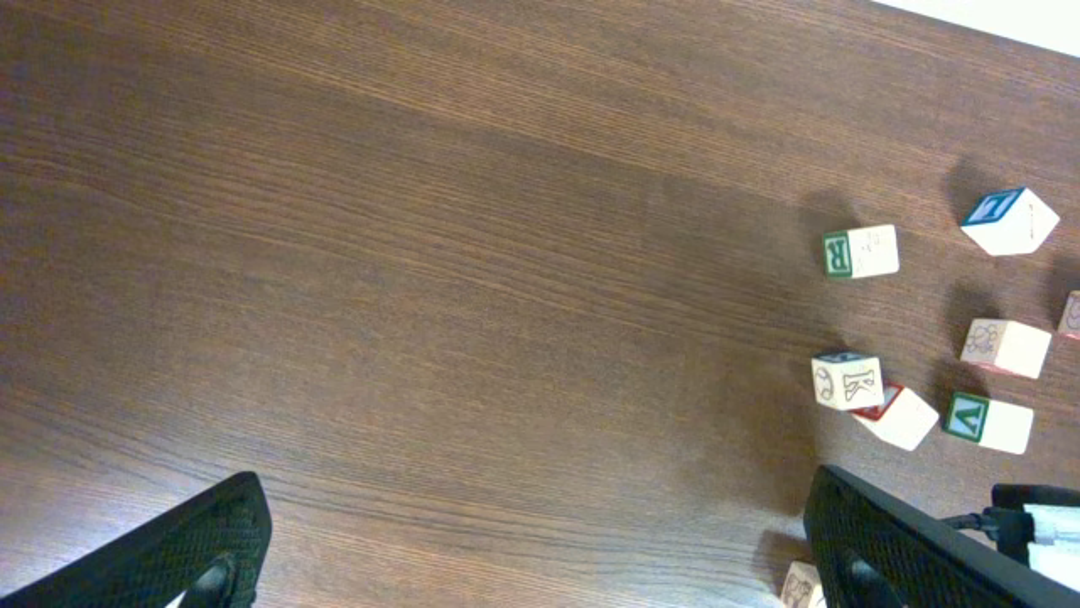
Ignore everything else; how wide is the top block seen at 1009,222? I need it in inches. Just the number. 1.8
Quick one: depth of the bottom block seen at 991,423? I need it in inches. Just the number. 13.8
